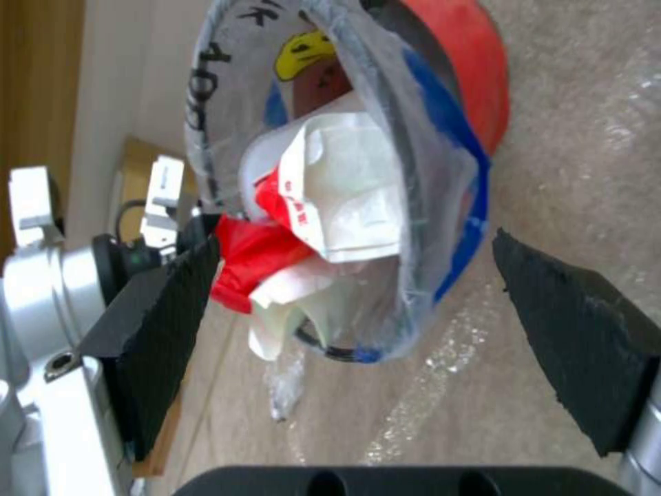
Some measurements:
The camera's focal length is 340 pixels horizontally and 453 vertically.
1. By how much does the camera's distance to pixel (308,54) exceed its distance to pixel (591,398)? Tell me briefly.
Pixel (308,54) sits 21.1cm further back.
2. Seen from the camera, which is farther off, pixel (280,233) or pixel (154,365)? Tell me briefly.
The more distant is pixel (280,233).
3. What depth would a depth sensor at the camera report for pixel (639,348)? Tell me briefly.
Maybe 7.0cm.
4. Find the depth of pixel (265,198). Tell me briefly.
Looks like 24.5cm.
